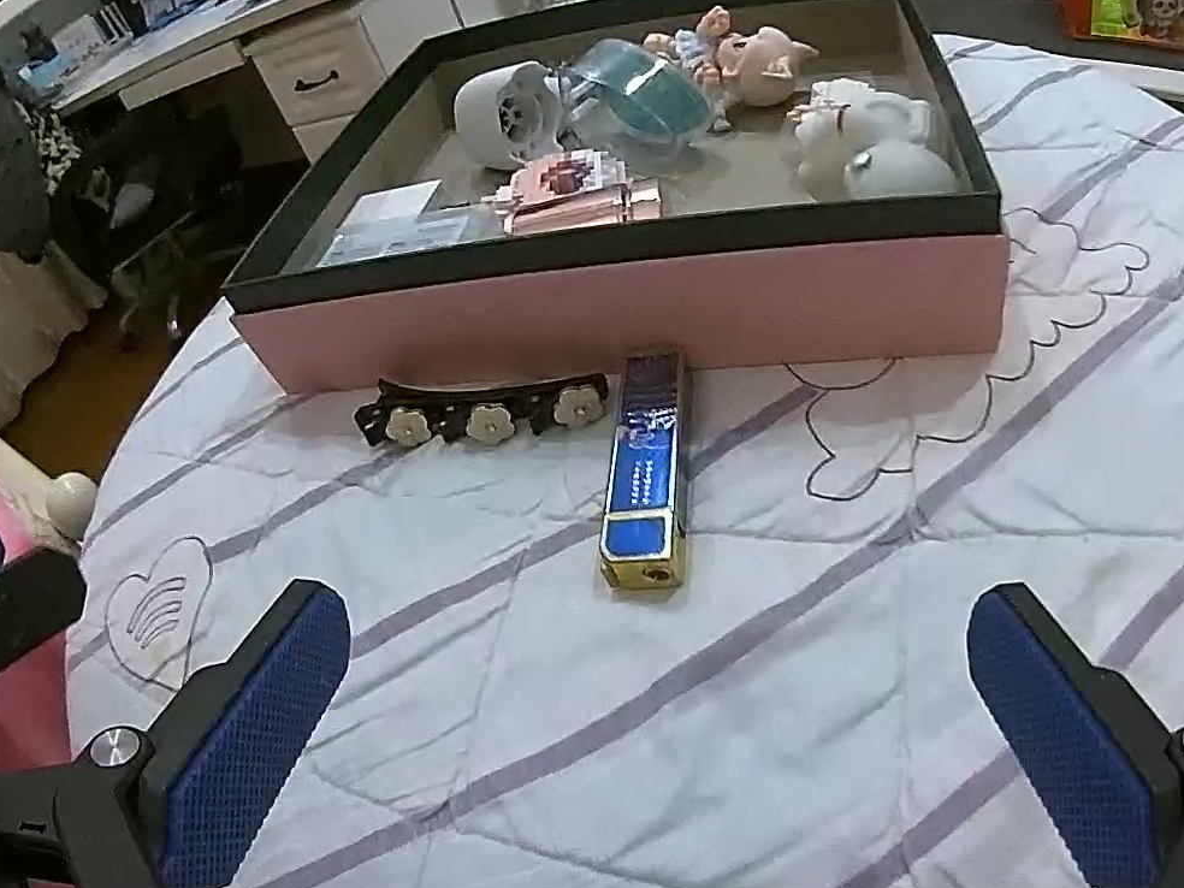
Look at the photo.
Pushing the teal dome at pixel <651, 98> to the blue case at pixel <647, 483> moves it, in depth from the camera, closer
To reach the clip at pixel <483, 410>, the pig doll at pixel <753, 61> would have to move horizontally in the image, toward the left.
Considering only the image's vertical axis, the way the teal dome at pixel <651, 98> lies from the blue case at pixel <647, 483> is up.
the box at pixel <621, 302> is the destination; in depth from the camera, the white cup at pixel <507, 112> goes closer
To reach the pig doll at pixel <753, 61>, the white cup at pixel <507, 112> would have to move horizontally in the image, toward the right.
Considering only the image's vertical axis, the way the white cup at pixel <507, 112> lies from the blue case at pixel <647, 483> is up.
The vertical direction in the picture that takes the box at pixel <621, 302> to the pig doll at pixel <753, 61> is up.
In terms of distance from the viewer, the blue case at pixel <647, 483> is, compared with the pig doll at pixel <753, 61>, closer.
